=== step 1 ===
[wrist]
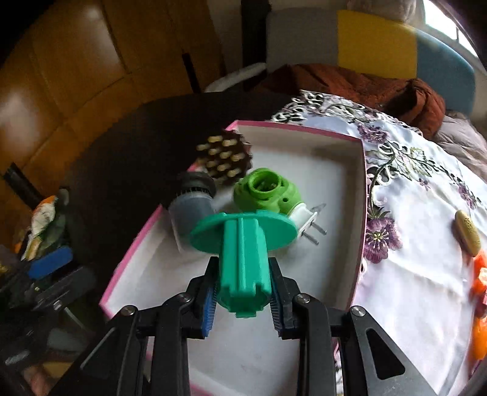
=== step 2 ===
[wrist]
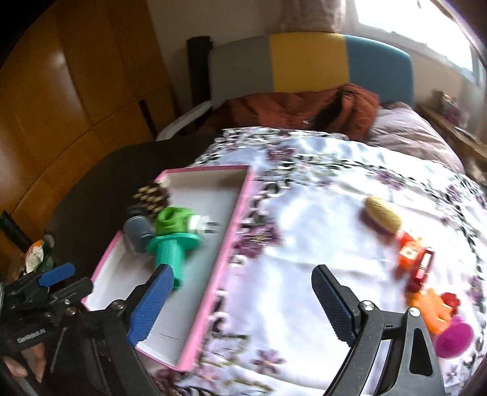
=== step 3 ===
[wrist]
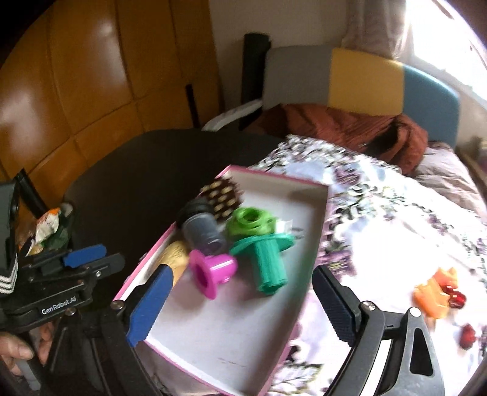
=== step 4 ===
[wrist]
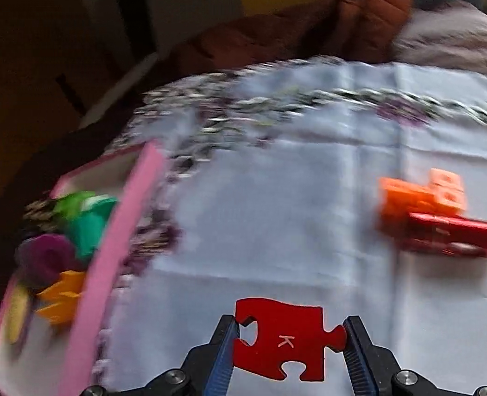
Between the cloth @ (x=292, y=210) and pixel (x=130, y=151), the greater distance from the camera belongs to pixel (x=130, y=151).
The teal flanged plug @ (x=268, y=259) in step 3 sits 18.6 cm from the camera.
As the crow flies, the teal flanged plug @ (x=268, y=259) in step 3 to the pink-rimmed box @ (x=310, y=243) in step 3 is 7.9 cm.
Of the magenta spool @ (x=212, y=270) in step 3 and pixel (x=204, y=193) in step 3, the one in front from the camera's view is the magenta spool @ (x=212, y=270) in step 3.
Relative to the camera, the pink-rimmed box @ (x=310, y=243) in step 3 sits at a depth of 23.3 cm.
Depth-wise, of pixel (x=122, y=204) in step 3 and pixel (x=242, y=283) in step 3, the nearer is pixel (x=242, y=283) in step 3.
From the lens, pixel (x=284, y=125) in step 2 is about 57.4 cm away.
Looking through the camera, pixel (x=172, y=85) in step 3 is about 90.7 cm away.
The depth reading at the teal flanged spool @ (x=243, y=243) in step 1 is 9.9 cm.
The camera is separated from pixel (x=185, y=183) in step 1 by 17.0 cm.
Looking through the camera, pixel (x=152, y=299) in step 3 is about 8.2 cm away.
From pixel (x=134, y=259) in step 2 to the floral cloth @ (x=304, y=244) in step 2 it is 24.9 cm.
